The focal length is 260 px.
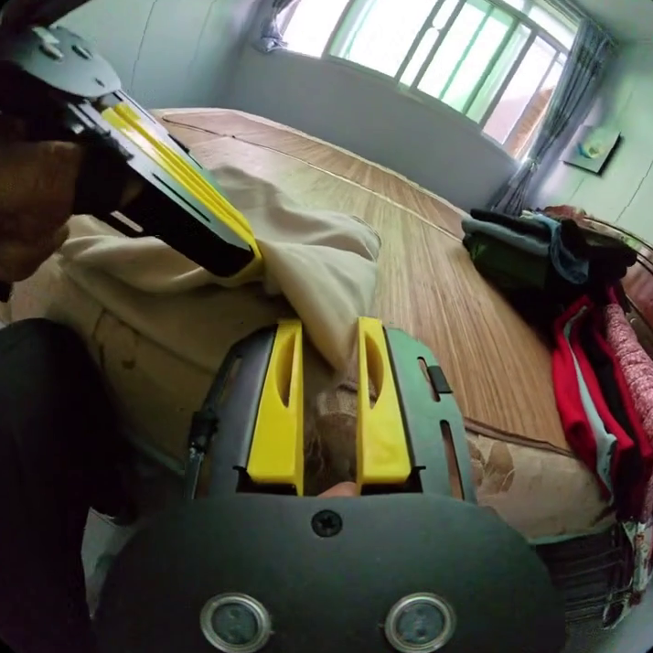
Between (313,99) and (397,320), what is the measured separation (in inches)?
87.00

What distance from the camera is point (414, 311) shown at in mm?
401

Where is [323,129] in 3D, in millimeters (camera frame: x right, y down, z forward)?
(-29, -1604, 1721)

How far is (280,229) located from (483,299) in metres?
0.518

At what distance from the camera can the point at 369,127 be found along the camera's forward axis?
1653mm

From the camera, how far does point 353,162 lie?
112.7cm

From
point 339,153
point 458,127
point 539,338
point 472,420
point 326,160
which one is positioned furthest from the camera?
point 458,127

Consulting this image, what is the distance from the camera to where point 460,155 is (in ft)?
5.380

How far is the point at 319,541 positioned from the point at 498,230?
89.8 centimetres

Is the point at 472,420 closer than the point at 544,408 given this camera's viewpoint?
Yes

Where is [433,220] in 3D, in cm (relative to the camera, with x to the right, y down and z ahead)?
(41.0, -40.8, 88.6)

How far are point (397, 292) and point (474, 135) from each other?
7.018 ft

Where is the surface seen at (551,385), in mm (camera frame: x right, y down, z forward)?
(505, 131, 428)

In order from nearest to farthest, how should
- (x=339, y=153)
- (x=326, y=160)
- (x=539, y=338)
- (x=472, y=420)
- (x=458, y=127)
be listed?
1. (x=472, y=420)
2. (x=539, y=338)
3. (x=326, y=160)
4. (x=339, y=153)
5. (x=458, y=127)

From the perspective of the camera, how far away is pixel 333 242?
326 mm

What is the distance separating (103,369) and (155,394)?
69 mm

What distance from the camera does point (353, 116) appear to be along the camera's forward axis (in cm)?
162.2

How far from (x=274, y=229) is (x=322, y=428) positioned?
0.849 feet

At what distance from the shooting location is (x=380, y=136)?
1682mm

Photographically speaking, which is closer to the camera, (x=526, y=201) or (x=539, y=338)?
(x=539, y=338)

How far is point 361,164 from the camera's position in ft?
3.861

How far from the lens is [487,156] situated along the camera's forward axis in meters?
1.596

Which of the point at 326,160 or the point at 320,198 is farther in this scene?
the point at 326,160
